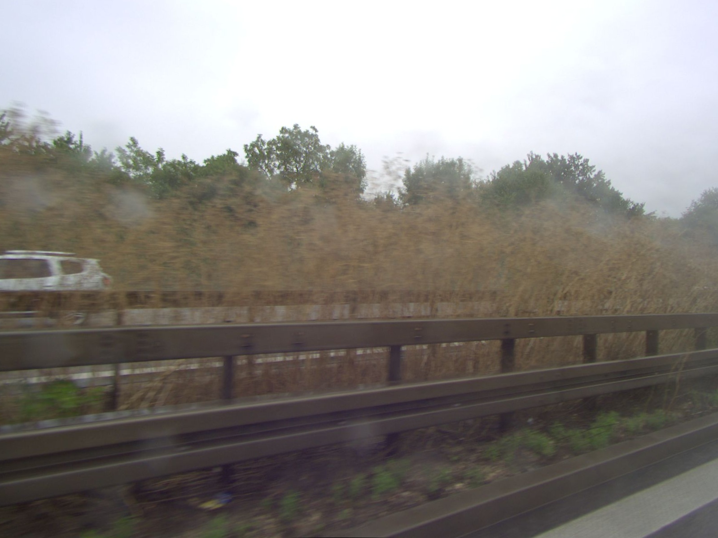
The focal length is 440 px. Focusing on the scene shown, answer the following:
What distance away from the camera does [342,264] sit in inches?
137

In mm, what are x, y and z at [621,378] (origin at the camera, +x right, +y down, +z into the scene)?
(2615, 1053, 4498)

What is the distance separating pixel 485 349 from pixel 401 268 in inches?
70.9

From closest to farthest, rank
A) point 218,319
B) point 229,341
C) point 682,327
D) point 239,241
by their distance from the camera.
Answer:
point 229,341 < point 218,319 < point 239,241 < point 682,327

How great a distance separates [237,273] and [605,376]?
366cm

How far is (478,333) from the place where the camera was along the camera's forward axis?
4.01 meters

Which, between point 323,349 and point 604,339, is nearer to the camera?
point 323,349

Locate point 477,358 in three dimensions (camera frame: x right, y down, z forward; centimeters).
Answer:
(124, 91, 470)

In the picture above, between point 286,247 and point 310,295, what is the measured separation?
41 centimetres

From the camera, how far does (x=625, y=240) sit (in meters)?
5.49

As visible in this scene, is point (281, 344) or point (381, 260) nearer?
point (281, 344)

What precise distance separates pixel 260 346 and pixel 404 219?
6.27ft

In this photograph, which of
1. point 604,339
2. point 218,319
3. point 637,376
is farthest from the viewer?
point 604,339

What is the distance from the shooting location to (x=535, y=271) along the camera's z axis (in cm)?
468

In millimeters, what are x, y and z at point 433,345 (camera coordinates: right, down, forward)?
(721, 711, 4304)

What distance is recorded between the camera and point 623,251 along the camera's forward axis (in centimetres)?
490

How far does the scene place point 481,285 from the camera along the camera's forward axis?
4.80m

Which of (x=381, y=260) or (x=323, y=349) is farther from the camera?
(x=381, y=260)

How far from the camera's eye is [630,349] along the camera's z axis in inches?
222

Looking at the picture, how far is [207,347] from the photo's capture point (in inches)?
99.2

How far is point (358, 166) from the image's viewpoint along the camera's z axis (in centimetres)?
403

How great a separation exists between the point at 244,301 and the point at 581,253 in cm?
379

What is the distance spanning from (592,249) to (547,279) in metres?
0.88
